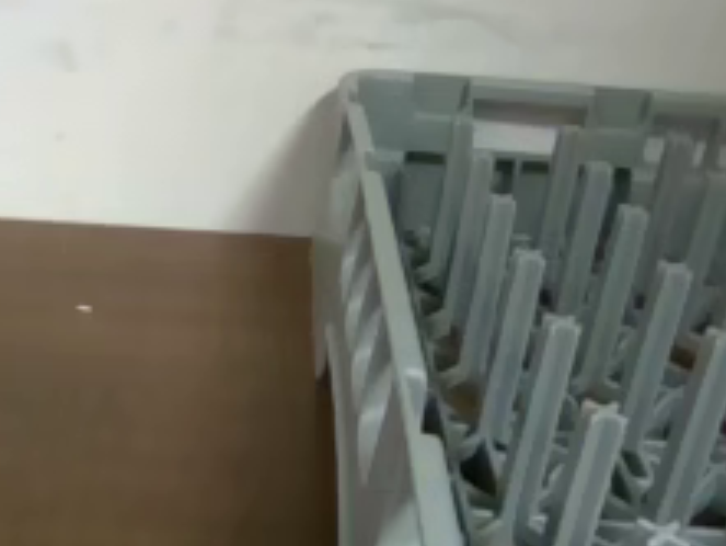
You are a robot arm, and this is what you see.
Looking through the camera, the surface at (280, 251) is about 61.1 centimetres away.
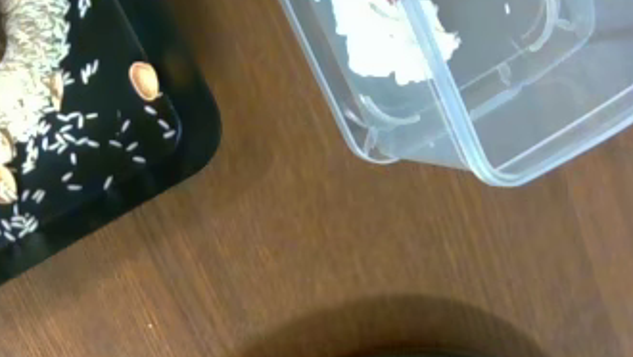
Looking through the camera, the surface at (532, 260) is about 43.5 centimetres away.
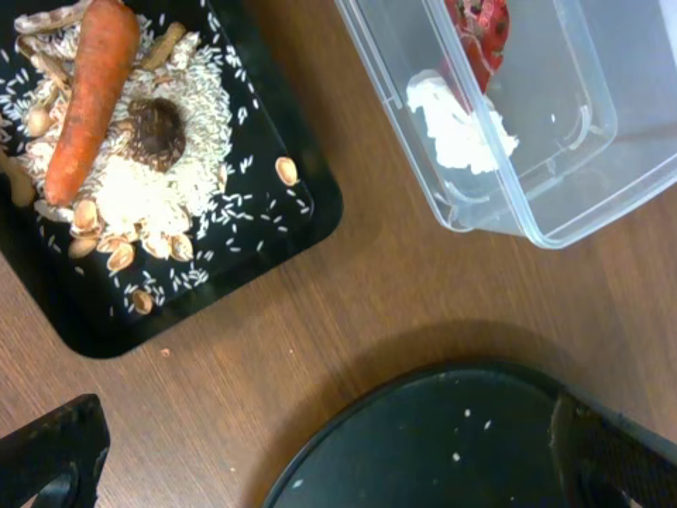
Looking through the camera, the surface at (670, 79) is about 33.1 centimetres away.
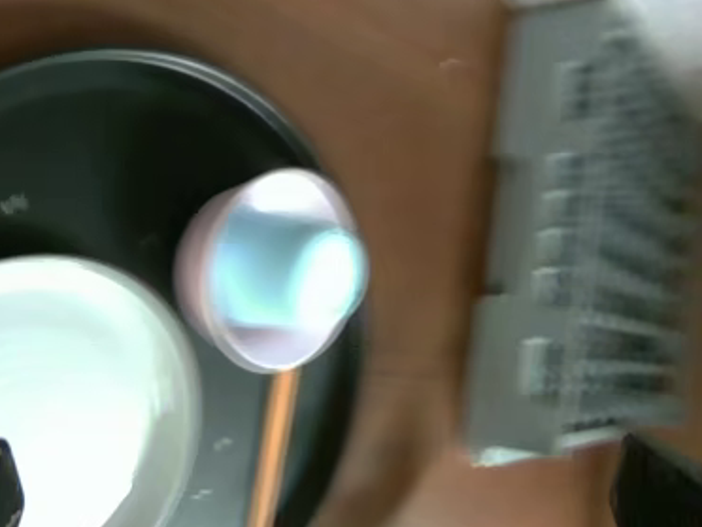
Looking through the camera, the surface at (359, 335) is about 48.1 centimetres away.
